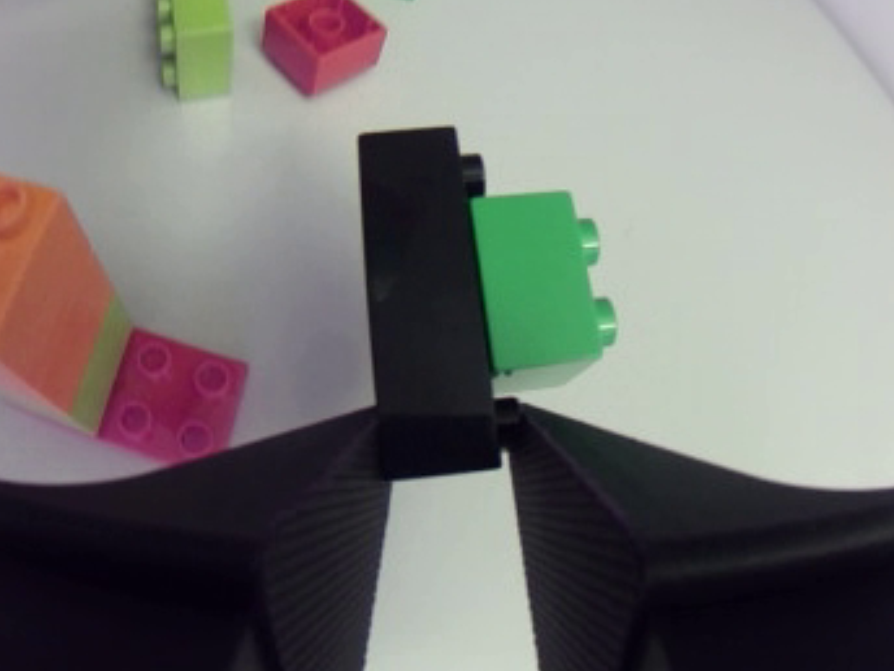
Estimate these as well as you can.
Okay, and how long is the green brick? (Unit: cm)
3.6 cm or so.
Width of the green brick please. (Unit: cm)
roughly 2.2 cm
